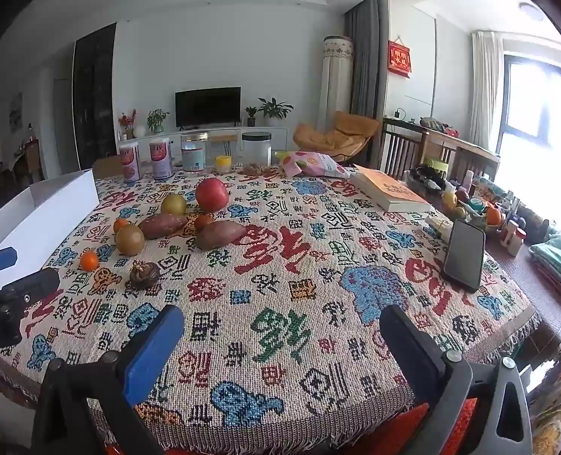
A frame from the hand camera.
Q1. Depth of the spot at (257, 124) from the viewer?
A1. Roughly 279.7 centimetres from the viewpoint.

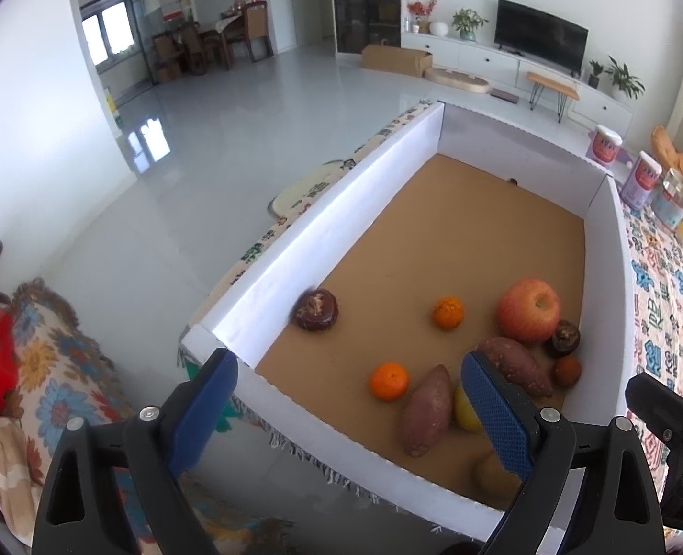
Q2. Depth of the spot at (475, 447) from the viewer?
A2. Roughly 20.7 centimetres from the viewpoint.

